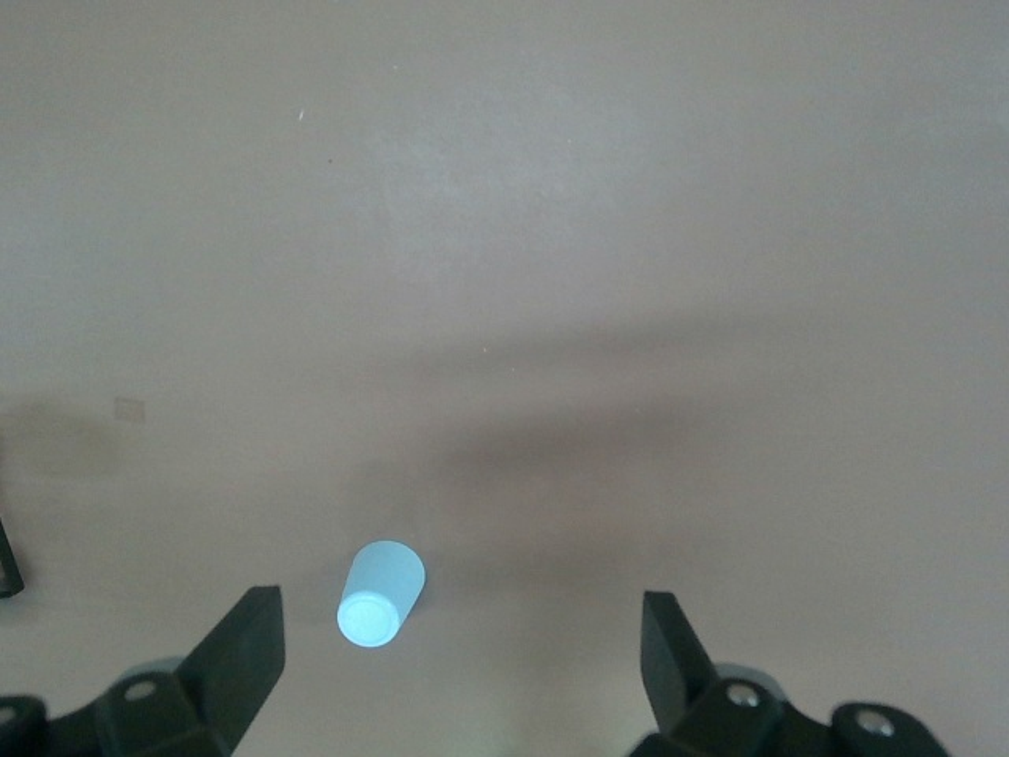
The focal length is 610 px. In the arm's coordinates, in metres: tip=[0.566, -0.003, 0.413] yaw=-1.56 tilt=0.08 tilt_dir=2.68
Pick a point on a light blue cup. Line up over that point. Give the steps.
Light blue cup: at (387, 574)
Going straight down, the gripper lands at: (509, 359)
Error right in the picture ≈ -0.116 m
Error up in the picture ≈ -0.195 m
Picture right, in the arm's axes = (cos(yaw), sin(yaw)) = (cos(-1.56), sin(-1.56)) = (0.011, -1.000)
Picture up, in the arm's axes = (-sin(yaw), cos(yaw)) = (1.000, 0.011)
Move = error right × picture right + error up × picture up = -0.116 × (0.011, -1.000) + (-0.195) × (1.000, 0.011) = (-0.196, 0.114) m
New position = tip + move = (0.566, -0.003) + (-0.196, 0.114) = (0.370, 0.111) m
Distance to move = √((-0.196)² + 0.114²) = 0.227 m
Lined up already (within 0.02 m)? 0.227 ≥ 0.02, so no
